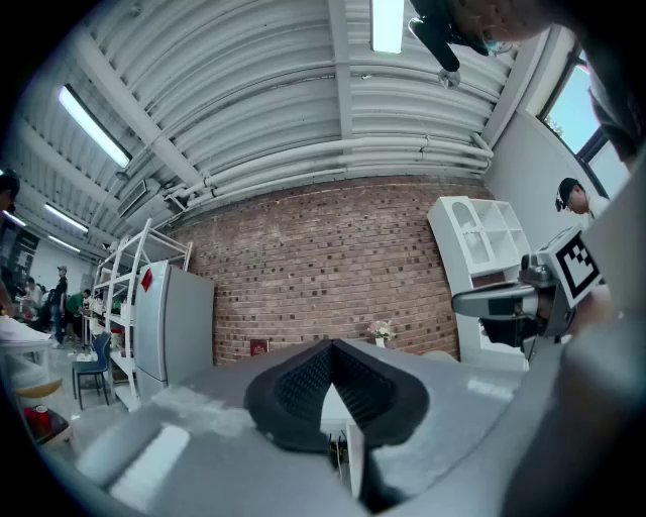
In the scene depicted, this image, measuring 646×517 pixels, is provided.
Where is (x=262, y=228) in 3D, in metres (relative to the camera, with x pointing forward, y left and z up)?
(1.445, 0.644, 0.335)

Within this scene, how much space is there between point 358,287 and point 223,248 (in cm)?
141.7

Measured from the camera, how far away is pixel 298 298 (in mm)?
1194

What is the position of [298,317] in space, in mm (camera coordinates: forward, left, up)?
(1147, 226, -438)

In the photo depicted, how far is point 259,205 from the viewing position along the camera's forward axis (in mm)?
1554

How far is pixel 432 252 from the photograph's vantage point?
116.7 cm

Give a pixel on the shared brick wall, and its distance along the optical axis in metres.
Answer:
[333,264], 1.246 metres

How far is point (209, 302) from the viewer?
1148 millimetres

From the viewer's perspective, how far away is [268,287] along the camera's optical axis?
1252 mm

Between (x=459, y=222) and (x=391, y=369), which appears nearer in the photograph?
(x=391, y=369)

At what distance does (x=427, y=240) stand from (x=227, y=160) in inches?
90.15

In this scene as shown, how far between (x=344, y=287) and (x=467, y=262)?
2.974 ft

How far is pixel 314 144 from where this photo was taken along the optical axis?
1.144m

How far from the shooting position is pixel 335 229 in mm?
1341

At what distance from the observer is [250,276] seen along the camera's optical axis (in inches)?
51.30

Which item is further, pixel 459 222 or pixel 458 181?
pixel 458 181

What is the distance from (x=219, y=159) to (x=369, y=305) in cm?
222.4

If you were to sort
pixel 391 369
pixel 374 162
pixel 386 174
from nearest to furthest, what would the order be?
pixel 391 369, pixel 374 162, pixel 386 174
